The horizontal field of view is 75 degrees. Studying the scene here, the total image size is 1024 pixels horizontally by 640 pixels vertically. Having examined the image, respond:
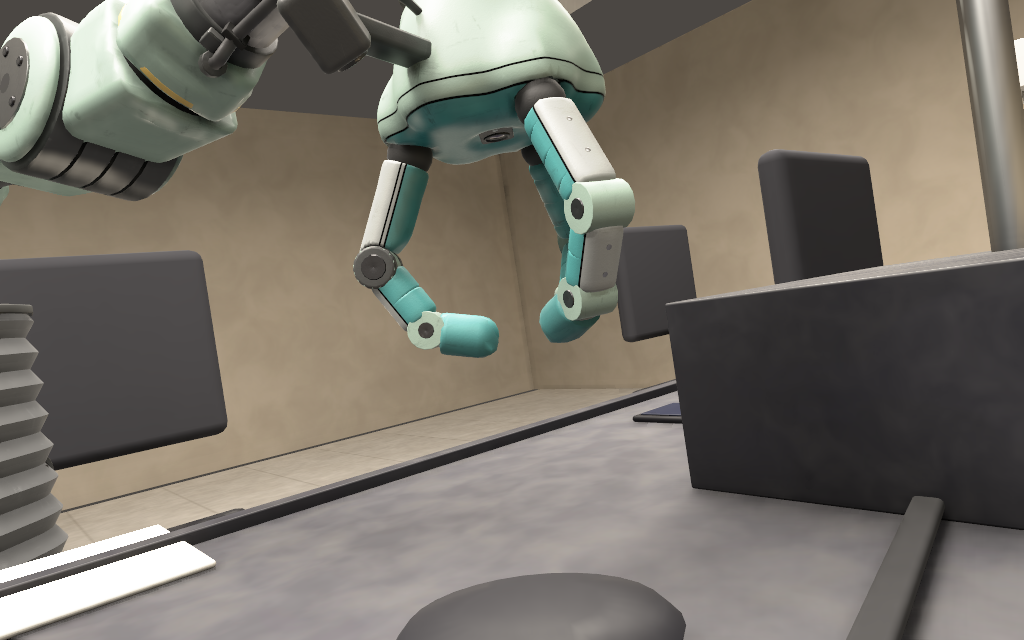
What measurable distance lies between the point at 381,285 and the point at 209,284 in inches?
224.21

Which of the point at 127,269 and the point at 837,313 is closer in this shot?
the point at 837,313

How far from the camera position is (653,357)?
20.396 feet

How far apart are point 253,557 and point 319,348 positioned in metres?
5.699

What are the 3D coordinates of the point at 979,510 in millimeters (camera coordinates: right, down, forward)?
(250, 102, 355)

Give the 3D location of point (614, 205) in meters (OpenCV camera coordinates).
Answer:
(0.034, -0.038, 0.219)

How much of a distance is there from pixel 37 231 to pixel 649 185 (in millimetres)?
4838

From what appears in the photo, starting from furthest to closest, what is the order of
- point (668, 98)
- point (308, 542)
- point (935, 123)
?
point (668, 98) → point (935, 123) → point (308, 542)

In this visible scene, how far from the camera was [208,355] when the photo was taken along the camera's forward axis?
1.611m

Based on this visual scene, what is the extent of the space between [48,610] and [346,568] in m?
0.189

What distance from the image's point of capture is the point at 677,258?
2821 millimetres

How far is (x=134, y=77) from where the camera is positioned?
1.105 feet

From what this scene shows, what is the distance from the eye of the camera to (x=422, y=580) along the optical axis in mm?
396

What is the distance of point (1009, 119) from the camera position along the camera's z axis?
553 mm

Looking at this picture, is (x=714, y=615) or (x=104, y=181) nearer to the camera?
(x=714, y=615)

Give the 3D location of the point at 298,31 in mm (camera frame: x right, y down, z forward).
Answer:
(-64, -87, 199)

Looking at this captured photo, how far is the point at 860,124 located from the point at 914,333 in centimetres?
496.4

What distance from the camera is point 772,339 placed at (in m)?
0.432

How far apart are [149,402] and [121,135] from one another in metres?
1.335

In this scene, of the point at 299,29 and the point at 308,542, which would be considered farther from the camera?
the point at 308,542

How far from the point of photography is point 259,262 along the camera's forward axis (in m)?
5.698

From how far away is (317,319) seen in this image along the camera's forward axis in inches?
235.69

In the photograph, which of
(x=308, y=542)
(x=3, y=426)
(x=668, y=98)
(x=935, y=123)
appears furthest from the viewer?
(x=668, y=98)
